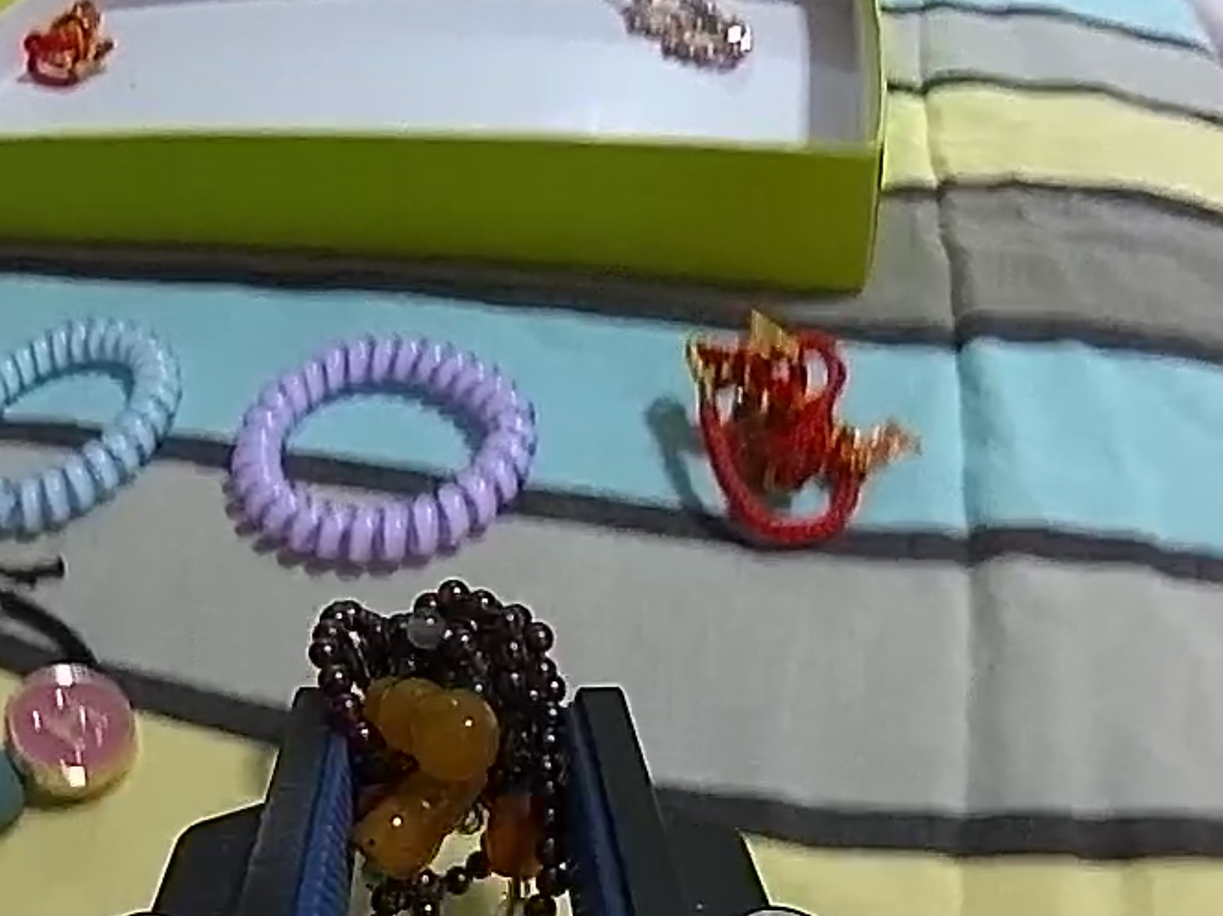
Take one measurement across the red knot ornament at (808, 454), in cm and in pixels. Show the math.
Real span ≈ 3.9 cm
Edges: (754, 318), (840, 532)
Span in pixels = √((840 − 754)² + (532 − 318)²) = 231 px
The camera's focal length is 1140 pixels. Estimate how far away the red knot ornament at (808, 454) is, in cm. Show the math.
Distance from the camera = focal length × real span / span in pixels = 1140 × 3.9 / 231 = 19.2 cm
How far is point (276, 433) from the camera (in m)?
0.208
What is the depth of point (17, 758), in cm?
16.0
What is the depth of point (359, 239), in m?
0.246
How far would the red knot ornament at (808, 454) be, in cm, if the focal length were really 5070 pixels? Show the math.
Distance from the camera = focal length × real span / span in pixels = 5070 × 3.9 / 231 = 85.6 cm
